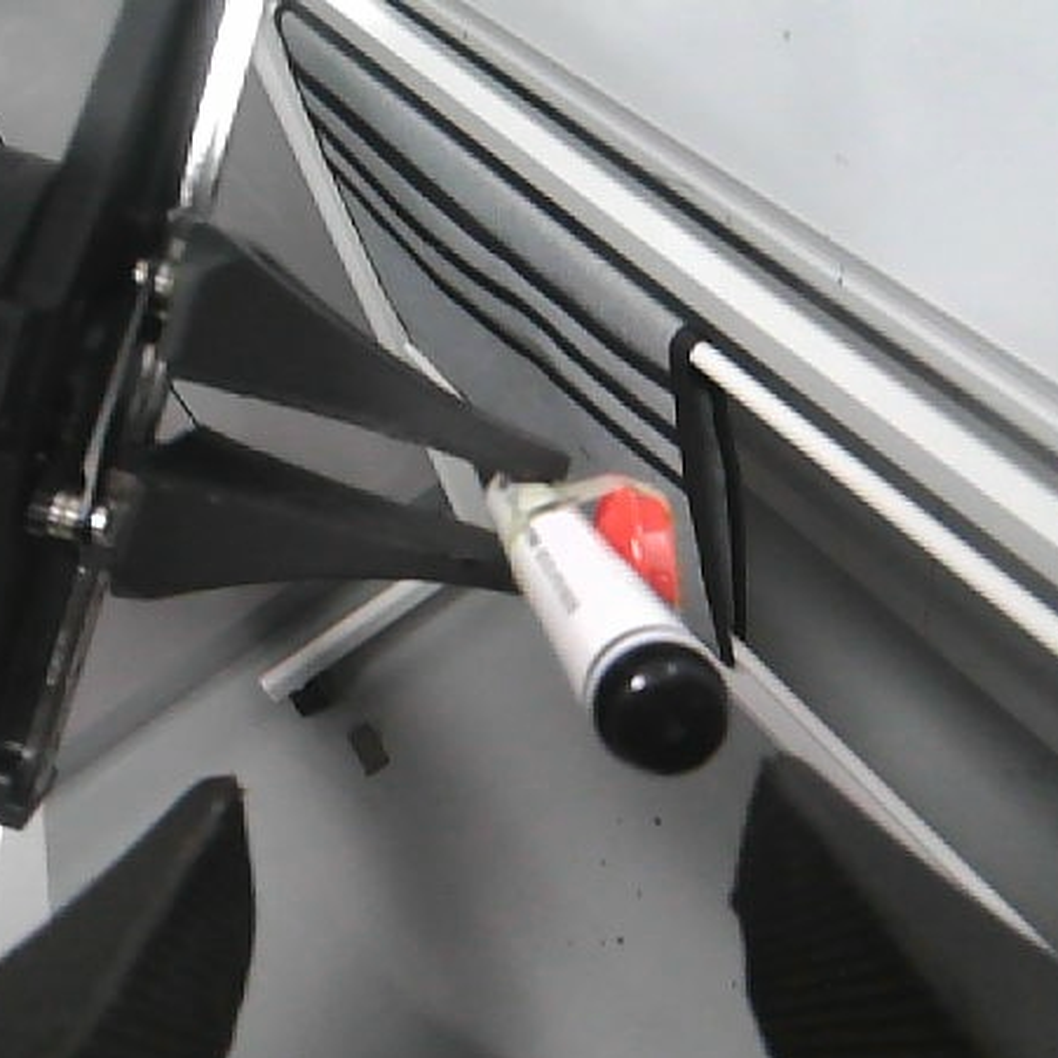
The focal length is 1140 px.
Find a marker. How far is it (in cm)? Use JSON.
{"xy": [646, 681], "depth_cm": 12.0}
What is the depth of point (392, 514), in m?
0.203
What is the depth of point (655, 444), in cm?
56.9
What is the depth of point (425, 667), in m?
1.298
